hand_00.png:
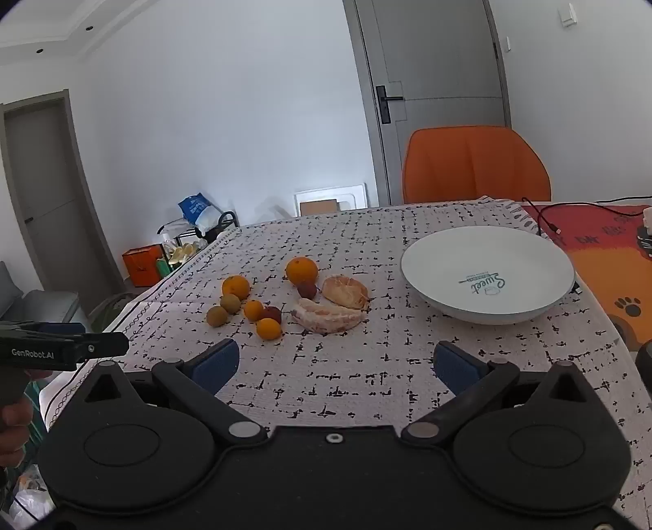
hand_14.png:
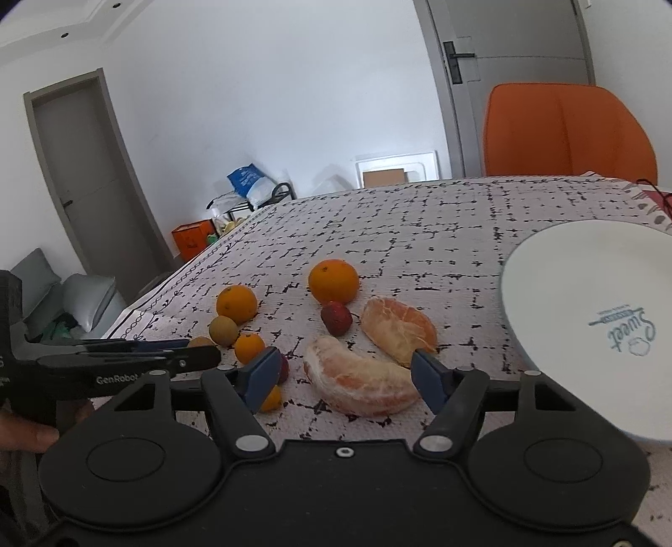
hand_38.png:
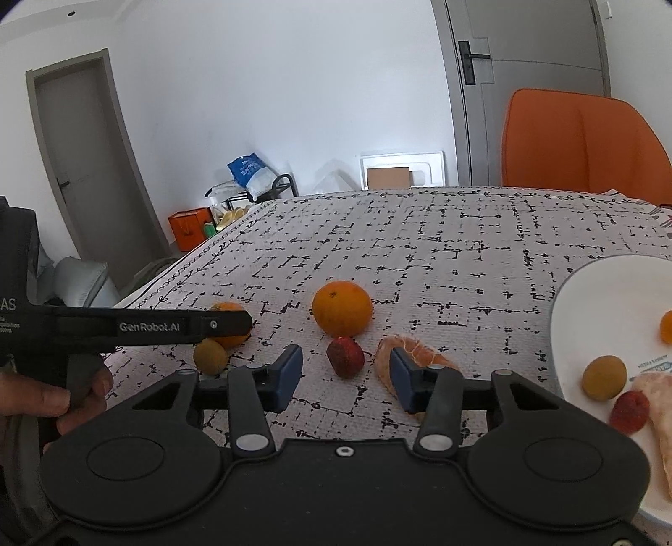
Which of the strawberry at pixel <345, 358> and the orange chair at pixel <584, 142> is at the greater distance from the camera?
the orange chair
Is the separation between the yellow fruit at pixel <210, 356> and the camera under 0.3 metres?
yes
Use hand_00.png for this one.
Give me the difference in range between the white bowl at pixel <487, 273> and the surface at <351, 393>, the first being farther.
0.11 metres
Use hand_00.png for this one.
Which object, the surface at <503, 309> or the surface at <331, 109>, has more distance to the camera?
the surface at <331, 109>
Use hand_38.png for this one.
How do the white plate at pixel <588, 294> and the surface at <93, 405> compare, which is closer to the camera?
the surface at <93, 405>
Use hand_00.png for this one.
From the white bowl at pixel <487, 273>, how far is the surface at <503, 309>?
0.07 metres
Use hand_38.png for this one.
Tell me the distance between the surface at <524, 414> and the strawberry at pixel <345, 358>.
0.13 metres
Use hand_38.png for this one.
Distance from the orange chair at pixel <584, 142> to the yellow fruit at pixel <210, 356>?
0.79 metres
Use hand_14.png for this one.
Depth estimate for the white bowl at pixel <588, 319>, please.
0.17 metres
